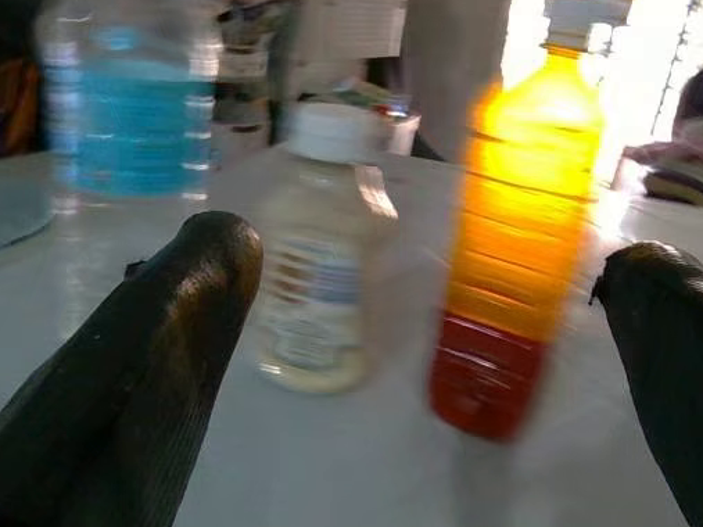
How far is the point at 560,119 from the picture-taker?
0.650ft

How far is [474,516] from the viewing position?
0.719 feet

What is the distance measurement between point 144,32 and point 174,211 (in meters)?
0.072

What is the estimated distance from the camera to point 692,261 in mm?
86

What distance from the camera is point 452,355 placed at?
244mm

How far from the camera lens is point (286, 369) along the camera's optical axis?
0.796 feet

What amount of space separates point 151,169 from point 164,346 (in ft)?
0.569

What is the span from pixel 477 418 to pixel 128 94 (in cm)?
19.3

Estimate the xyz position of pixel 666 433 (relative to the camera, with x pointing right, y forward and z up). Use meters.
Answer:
(0.046, 0.081, -0.025)

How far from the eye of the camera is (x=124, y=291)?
0.074m

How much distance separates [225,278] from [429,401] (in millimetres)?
205

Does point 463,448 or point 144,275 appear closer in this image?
point 144,275

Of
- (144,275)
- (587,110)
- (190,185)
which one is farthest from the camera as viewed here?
(190,185)

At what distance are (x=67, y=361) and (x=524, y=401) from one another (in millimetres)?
204

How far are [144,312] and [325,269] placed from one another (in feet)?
0.503

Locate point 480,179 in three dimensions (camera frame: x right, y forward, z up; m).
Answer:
(0.051, 0.217, 0.033)

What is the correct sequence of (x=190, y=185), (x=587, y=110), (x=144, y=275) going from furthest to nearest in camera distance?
(x=190, y=185)
(x=587, y=110)
(x=144, y=275)

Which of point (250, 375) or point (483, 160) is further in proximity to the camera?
point (250, 375)

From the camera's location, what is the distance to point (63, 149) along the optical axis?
0.687 feet

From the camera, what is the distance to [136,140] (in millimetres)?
216

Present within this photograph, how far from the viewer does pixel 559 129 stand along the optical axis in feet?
0.651

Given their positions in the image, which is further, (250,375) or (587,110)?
(250,375)

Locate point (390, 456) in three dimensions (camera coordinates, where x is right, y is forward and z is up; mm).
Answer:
(17, 242, -82)
